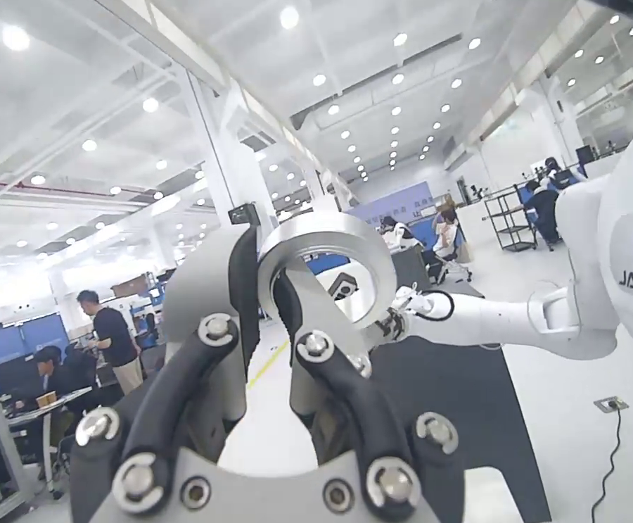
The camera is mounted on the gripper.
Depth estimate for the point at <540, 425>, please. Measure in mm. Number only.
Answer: 1912
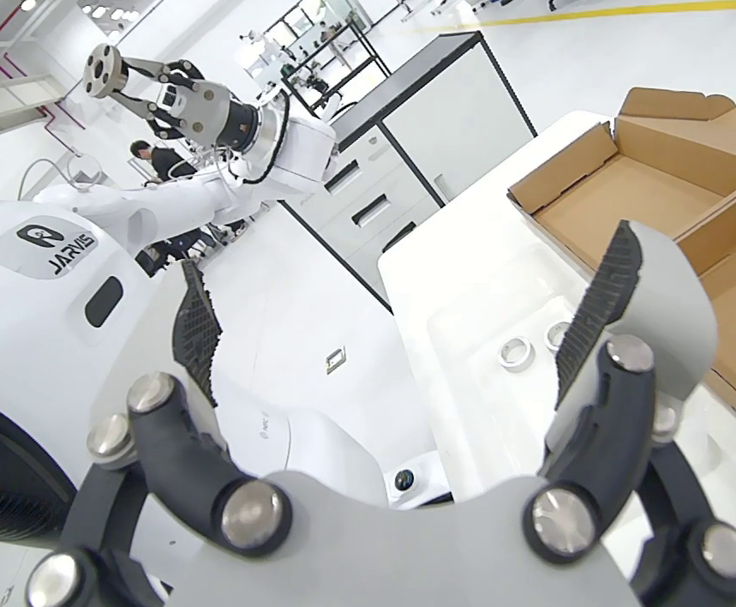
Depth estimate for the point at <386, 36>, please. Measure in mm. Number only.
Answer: 5130
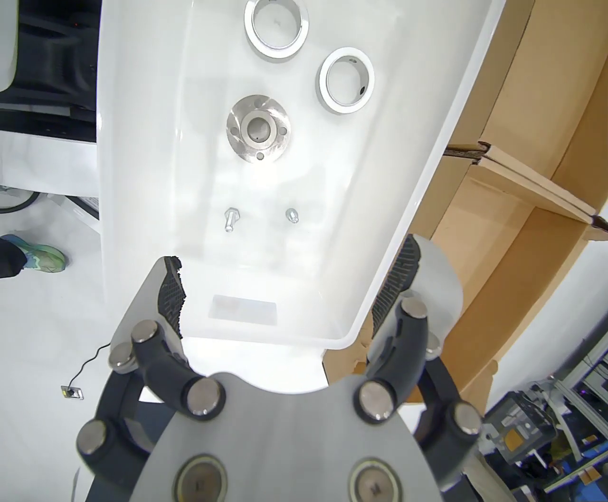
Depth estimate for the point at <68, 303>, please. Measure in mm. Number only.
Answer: 1054
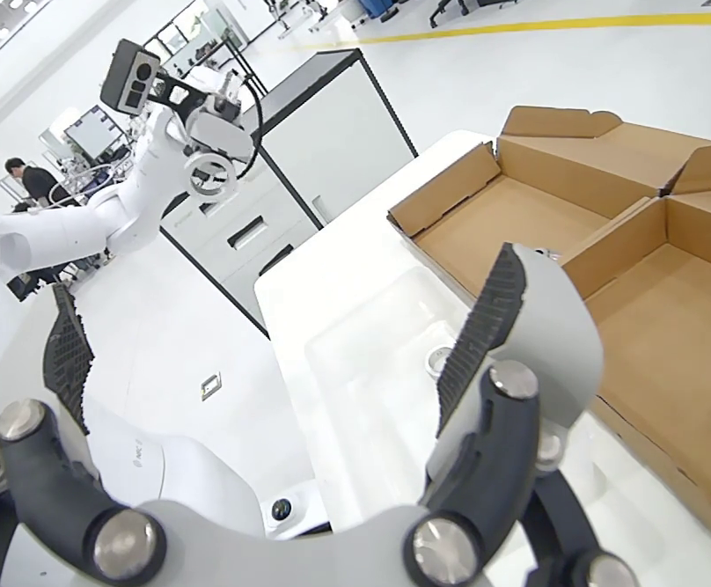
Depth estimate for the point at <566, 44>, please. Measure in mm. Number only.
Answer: 2447
